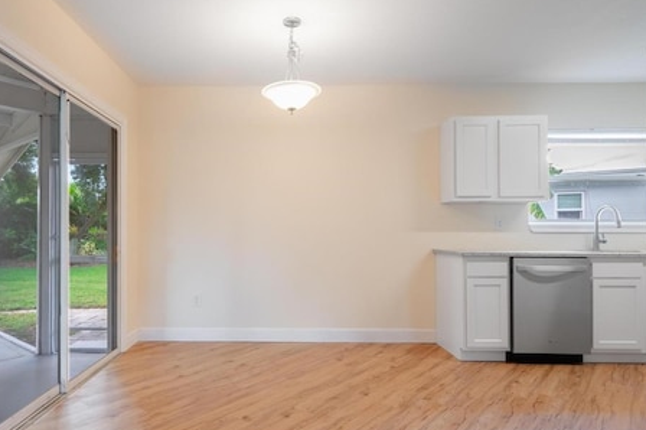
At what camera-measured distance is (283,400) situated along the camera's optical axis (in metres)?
2.79

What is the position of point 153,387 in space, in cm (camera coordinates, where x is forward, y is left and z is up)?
(292, 125, -127)

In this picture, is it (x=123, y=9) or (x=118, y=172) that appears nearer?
(x=123, y=9)

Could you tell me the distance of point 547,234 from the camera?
467cm

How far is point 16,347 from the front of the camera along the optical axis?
251cm

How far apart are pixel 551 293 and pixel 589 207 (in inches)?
54.3

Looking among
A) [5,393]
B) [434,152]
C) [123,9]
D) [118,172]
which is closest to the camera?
[5,393]

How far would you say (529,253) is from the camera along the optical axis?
13.1 feet

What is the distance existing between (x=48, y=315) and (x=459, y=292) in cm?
342

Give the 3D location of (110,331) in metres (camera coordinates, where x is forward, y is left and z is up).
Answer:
(3.72, 2.01, -1.10)

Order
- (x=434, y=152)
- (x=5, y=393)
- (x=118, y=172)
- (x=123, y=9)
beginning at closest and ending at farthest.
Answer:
1. (x=5, y=393)
2. (x=123, y=9)
3. (x=118, y=172)
4. (x=434, y=152)

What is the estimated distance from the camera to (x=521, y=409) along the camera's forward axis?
287cm

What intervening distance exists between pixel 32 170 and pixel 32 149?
0.15 m

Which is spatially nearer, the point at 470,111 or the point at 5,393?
the point at 5,393

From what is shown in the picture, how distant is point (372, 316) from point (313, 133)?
6.65ft

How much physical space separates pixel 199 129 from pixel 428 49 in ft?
7.66

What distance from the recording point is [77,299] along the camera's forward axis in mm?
3028

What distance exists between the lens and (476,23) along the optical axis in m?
3.33

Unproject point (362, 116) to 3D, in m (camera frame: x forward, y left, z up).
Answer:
(4.57, -0.39, 1.04)

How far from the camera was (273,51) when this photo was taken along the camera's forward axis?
11.8 ft

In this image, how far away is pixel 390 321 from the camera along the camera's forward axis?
4488mm

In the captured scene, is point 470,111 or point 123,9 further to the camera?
point 470,111

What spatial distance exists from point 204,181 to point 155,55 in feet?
4.34
